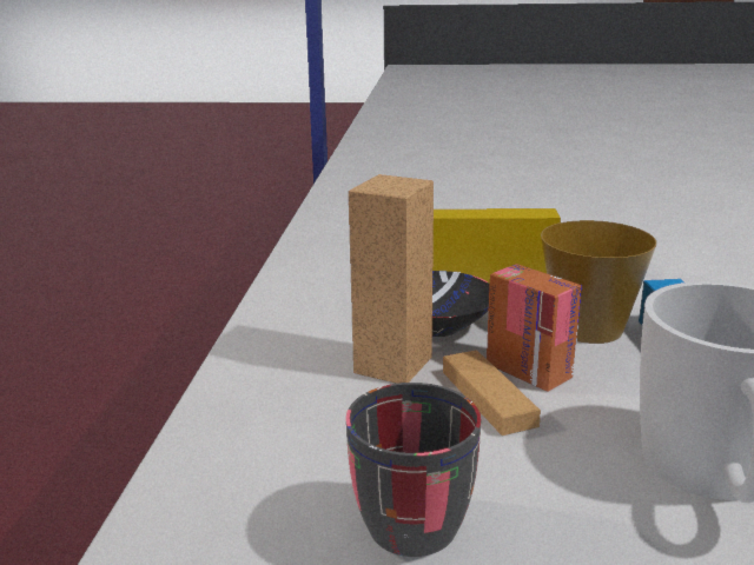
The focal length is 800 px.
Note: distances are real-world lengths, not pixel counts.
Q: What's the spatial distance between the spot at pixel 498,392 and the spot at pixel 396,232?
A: ~12.6 centimetres
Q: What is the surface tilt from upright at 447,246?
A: ~0 degrees
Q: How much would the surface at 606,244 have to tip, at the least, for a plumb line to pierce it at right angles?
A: ~78 degrees
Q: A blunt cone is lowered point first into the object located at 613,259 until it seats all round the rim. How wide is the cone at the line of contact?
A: ~8.5 centimetres
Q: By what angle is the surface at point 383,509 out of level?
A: ~83 degrees
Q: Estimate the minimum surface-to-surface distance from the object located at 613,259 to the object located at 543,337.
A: ~3.4 centimetres
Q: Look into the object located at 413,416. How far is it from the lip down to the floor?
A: ~6.6 centimetres
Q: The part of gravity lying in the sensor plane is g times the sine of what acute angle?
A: ~67 degrees
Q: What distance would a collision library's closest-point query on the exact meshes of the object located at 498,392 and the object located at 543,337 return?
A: ~0.8 centimetres
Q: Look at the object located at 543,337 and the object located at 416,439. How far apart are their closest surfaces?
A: ~13.6 centimetres
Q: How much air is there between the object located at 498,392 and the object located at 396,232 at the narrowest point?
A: ~1.6 centimetres
